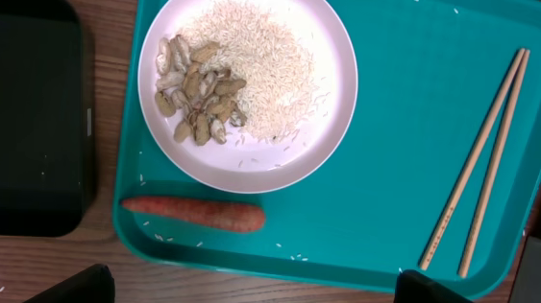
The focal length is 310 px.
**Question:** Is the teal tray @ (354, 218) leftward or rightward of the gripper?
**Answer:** Right, that's it.

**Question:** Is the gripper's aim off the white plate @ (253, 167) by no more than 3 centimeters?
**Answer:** No.

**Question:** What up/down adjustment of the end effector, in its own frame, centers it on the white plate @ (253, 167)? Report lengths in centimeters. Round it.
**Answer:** You'd move 5 centimeters down.

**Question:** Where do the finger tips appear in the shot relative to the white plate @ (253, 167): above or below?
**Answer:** In the shot, the finger tips are below the white plate @ (253, 167).

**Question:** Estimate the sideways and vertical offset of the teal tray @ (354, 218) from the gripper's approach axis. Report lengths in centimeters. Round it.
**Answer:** You'd move 10 centimeters right and 11 centimeters down.

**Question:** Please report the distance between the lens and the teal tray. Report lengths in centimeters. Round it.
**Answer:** The depth is 32 centimeters.

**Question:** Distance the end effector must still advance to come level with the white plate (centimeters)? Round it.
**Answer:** Estimated 20 centimeters.

